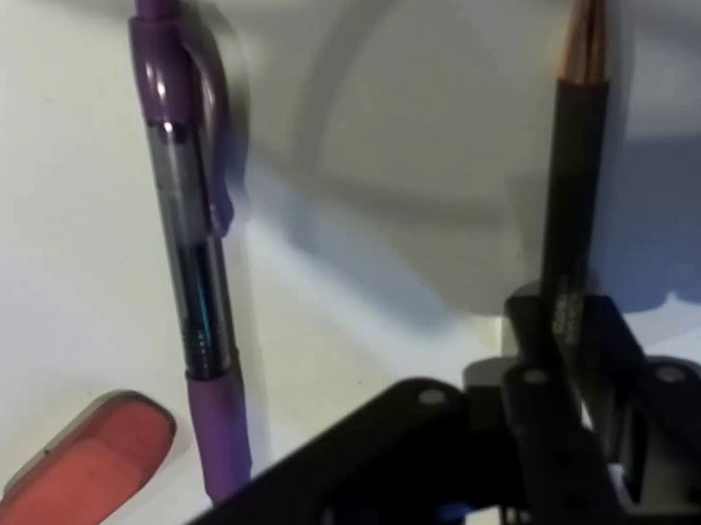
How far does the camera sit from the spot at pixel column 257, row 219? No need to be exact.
17 centimetres from the camera.
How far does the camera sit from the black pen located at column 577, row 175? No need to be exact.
15 centimetres from the camera.
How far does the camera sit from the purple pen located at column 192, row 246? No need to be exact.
16 centimetres from the camera.
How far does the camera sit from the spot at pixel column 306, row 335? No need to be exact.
18 centimetres from the camera.
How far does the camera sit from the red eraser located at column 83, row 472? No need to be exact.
19 centimetres from the camera.
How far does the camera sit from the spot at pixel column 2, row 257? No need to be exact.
18 centimetres from the camera.
